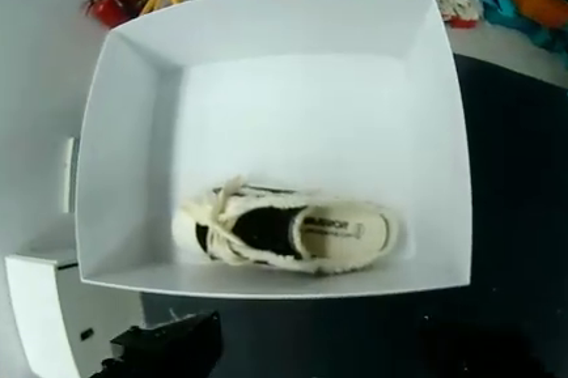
The shoe near (242, 225) is roughly 0.07 metres across.
Relative to the camera, the white shoebox near (321, 88) sits at a depth of 0.34 metres.
The printed insole near (335, 232) appears at a camera distance of 0.32 metres.
